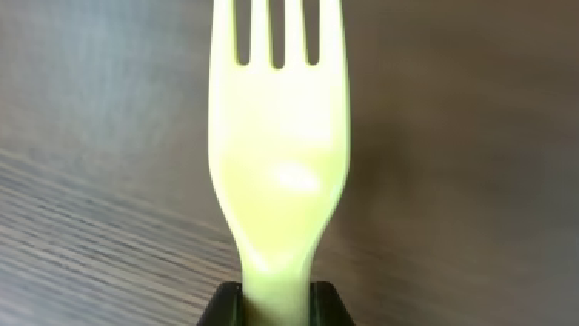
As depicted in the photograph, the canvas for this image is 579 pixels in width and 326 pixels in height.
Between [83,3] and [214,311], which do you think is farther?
[83,3]

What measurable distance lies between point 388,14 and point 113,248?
0.113m

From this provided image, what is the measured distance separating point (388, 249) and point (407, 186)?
0.021 meters

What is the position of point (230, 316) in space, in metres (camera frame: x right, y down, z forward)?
(-0.009, 0.024, 0.079)

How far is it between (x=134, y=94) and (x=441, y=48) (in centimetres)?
9.7

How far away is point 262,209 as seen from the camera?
99 millimetres

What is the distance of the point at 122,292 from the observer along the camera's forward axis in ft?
0.526

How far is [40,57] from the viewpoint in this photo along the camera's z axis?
0.504 feet

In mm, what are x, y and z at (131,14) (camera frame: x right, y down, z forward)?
(-49, -47, 153)

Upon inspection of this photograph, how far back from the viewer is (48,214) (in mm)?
158

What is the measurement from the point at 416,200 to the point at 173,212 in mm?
76

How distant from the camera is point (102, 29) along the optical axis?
15.3 cm

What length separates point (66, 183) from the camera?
0.157 metres

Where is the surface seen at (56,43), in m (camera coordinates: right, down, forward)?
(-0.073, -0.038, 0.153)

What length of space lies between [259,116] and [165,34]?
0.063 metres

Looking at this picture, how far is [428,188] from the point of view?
0.517 feet

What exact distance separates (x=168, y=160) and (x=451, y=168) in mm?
88

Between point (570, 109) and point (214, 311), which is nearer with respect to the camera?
point (214, 311)

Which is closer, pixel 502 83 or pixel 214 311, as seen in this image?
pixel 214 311

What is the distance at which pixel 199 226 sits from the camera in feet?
0.520

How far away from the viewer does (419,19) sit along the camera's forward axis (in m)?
0.153
